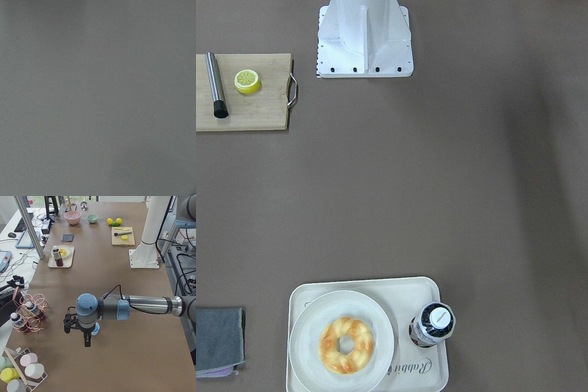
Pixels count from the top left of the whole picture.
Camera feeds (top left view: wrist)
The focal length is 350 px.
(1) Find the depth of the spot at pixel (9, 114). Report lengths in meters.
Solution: About 0.387 m.
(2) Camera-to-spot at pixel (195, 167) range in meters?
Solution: About 0.386 m.
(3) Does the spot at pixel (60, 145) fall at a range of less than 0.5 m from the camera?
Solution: Yes.
